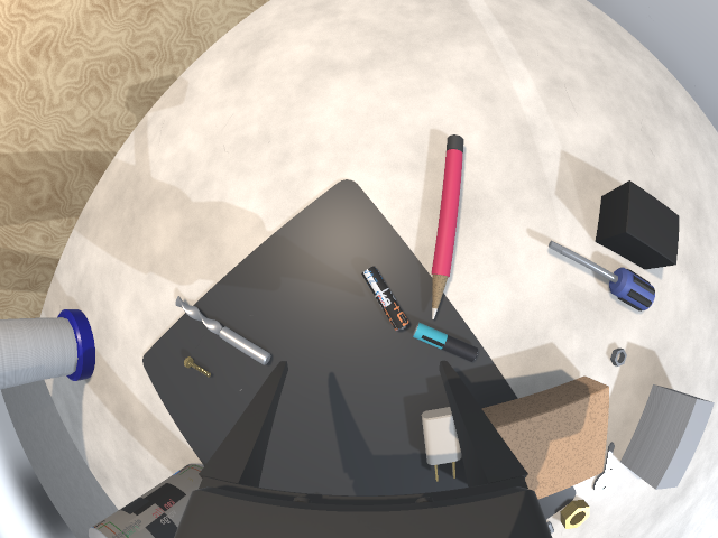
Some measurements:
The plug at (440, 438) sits 17 centimeters from the camera.
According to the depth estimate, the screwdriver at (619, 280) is 16 centimeters from the camera.
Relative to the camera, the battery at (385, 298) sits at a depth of 19 centimeters.
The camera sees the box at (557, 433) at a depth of 14 centimeters.
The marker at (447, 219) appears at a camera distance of 18 centimeters.
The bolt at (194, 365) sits 21 centimeters from the camera.
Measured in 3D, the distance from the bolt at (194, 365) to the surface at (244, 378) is 5 centimeters.
